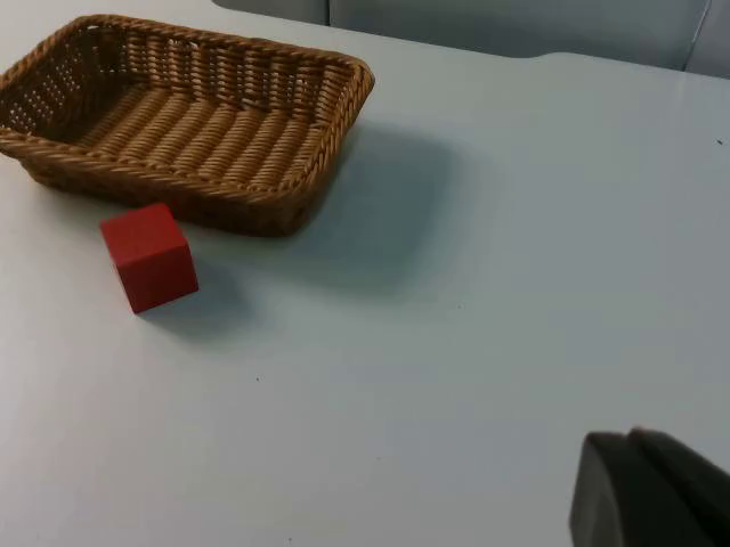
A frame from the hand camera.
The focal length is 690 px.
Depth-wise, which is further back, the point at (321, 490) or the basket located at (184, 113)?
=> It would be the basket located at (184, 113).
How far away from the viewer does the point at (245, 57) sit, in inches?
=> The point at (245, 57) sits about 25 in away.
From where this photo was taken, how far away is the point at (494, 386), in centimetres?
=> About 46 cm.
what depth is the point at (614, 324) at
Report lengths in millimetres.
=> Close to 499 mm.
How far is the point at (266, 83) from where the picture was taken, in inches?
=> It's about 25 in away.
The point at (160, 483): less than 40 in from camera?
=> yes
